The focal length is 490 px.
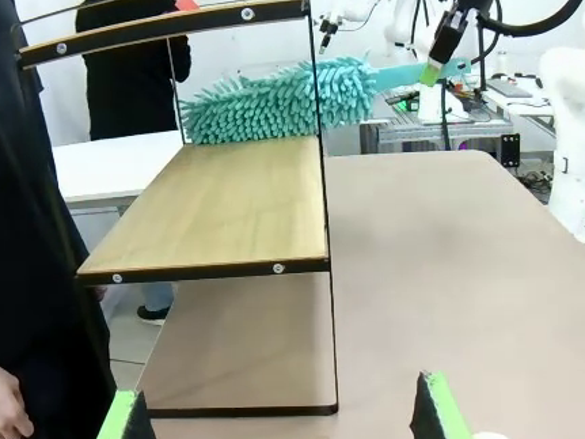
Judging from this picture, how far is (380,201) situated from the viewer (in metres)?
0.867

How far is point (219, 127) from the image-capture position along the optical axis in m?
0.718

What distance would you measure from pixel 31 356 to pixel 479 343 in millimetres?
546

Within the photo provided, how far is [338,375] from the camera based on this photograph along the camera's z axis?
0.465m

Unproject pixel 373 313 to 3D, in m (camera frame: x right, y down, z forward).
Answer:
(0.095, 0.107, 0.558)

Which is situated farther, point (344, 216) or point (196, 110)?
point (344, 216)

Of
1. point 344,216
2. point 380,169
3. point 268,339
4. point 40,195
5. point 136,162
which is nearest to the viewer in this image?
point 268,339

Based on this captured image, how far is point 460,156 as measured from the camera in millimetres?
1073

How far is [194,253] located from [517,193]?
2.280 feet

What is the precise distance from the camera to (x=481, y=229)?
28.97 inches

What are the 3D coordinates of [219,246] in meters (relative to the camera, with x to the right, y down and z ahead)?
(-0.057, 0.021, 0.383)

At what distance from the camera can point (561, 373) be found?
427 mm

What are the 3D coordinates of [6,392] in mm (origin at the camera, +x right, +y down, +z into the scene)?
(-343, 207, 497)

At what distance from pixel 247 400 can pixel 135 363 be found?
1.489m

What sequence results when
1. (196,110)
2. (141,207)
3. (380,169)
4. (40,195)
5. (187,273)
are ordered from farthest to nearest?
(380,169), (196,110), (40,195), (141,207), (187,273)

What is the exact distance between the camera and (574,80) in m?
0.844

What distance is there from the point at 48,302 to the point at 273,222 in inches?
14.03

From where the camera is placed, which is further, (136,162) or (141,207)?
(136,162)

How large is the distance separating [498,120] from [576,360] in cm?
185.1

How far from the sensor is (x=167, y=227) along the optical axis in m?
0.428

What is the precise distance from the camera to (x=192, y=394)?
0.454 meters

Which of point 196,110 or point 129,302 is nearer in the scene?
point 196,110

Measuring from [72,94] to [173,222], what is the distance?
219.2 cm
